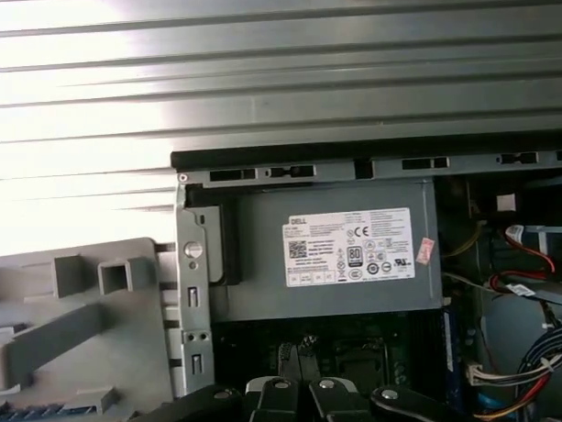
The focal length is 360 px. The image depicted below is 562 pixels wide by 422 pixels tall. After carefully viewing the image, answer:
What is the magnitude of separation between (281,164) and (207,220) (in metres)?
0.053

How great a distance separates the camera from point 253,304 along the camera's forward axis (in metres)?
0.216

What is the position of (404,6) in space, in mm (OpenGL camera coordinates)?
(130, 215, -385)

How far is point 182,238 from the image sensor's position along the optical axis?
0.204 m

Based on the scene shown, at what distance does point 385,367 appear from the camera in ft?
1.153

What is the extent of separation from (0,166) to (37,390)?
0.774ft

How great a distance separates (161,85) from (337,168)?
0.842 ft

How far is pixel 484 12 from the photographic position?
38.3 cm

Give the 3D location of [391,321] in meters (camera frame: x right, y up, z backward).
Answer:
(0.109, -0.109, -0.358)

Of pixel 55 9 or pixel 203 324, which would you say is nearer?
pixel 203 324

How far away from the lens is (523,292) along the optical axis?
0.287 m

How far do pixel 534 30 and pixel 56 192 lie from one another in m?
0.528

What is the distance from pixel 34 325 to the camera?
1.184 ft

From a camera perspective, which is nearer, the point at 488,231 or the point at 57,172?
the point at 488,231

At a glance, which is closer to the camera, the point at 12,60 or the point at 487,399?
the point at 487,399

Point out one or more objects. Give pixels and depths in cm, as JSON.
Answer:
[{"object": "ram", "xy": [20, 411], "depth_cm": 34.8}]

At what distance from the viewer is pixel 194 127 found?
1.246 feet

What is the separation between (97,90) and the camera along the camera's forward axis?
382 millimetres
